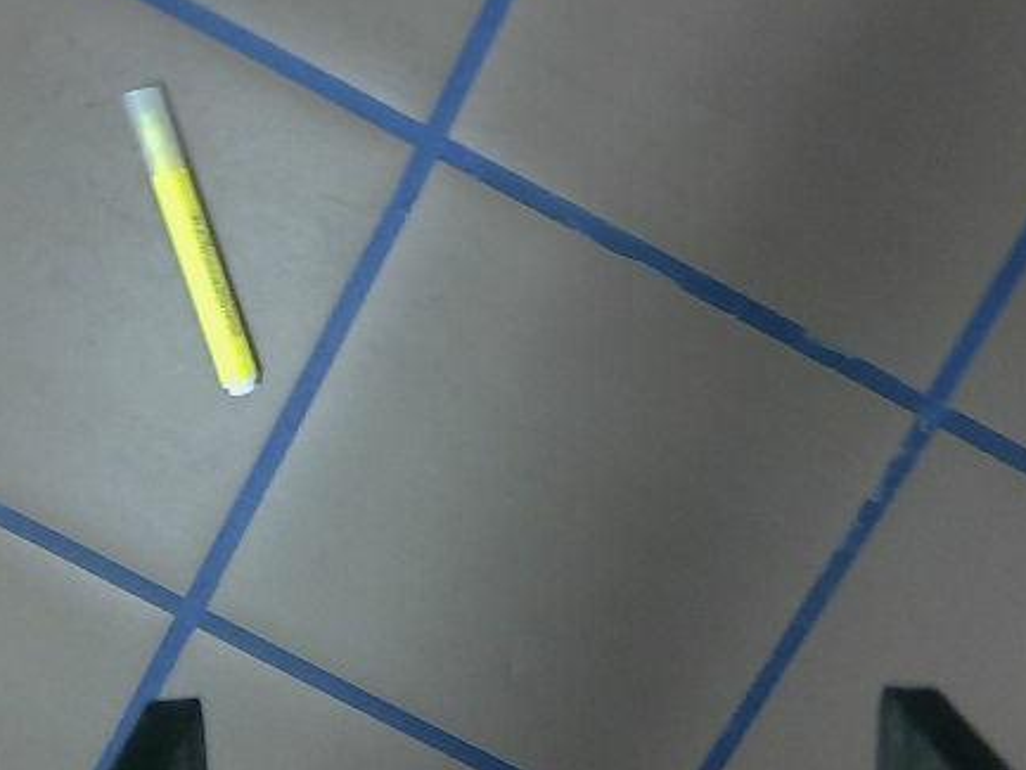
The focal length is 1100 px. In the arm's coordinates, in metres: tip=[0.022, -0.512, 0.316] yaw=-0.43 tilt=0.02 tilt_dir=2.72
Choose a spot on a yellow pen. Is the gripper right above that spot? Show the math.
Yellow pen: pixel (188, 223)
Going straight down, the gripper lands at: (495, 371)
Gap right in the picture ≈ -0.128 m
Gap up in the picture ≈ 0.067 m
Picture right, in the arm's axes = (cos(yaw), sin(yaw)) = (cos(-0.43), sin(-0.43)) = (0.909, -0.417)
Picture up, in the arm's axes = (-sin(yaw), cos(yaw)) = (0.417, 0.909)
Move = gap right × picture right + gap up × picture up = -0.128 × (0.909, -0.417) + 0.067 × (0.417, 0.909) = (-0.088, 0.114) m
Goal = tip + move = (0.022, -0.512) + (-0.088, 0.114) = (-0.066, -0.398) m
Length of the move = √((-0.088)² + 0.114²) = 0.144 m
Lined up (within 0.02 m)? 0.144 ≥ 0.02, so no
